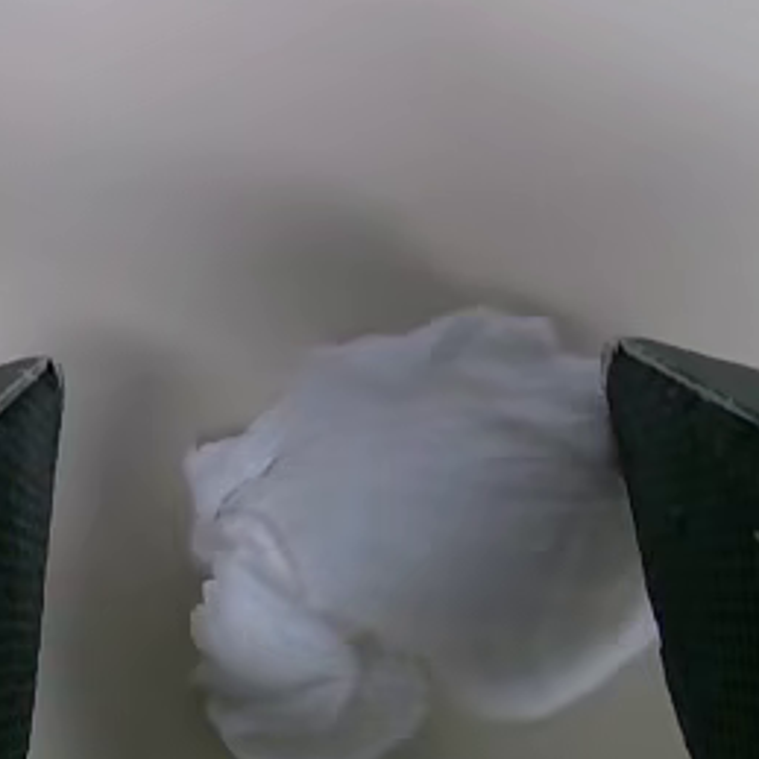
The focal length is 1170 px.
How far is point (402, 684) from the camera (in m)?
0.098
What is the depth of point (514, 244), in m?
0.130
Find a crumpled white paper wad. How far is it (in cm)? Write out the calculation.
Location: (435, 531)
Opposite edges: (351, 344), (447, 697)
Span in pixels = √((447 - 351)² + (697 - 344)²) = 366 px
True span ≈ 3.2 cm
Distance from the camera = focal length · true span / span in pixels = 1170 · 3.2 / 366 = 10.2 cm
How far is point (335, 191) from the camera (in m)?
0.137
